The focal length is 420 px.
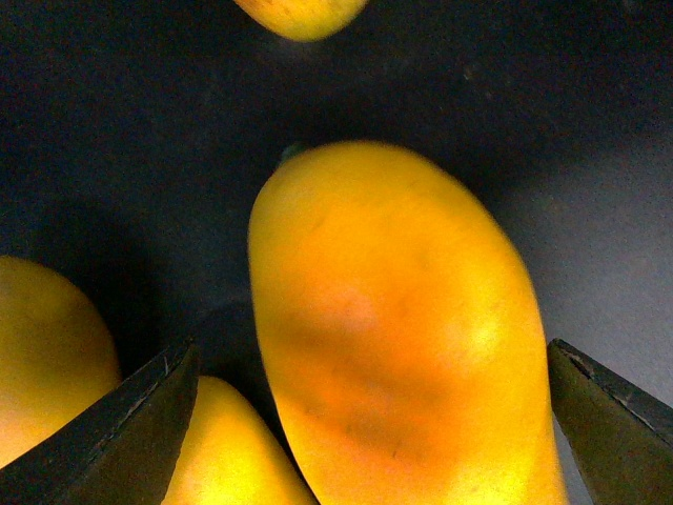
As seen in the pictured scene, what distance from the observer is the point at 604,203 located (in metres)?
0.118

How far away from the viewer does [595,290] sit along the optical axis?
0.120 metres

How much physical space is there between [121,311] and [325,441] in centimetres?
10.5

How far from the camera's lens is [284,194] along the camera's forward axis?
0.280 feet

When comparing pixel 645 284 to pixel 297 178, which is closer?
pixel 297 178

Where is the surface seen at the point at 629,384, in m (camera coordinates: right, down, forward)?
(0.057, 0.025, 0.081)

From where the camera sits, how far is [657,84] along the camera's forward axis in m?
0.113

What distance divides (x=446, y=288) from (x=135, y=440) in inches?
2.39

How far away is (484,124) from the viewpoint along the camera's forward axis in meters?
0.122

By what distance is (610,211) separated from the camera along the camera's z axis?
0.118m

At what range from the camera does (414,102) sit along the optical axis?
0.126m

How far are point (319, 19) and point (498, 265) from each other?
7.2cm

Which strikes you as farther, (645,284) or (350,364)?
(645,284)

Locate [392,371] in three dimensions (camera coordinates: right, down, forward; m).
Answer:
(0.010, 0.020, 0.075)

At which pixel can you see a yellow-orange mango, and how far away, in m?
[400, 338], 0.074 m

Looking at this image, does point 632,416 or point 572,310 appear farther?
point 572,310

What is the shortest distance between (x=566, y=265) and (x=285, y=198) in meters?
0.087

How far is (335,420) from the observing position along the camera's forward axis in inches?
3.18
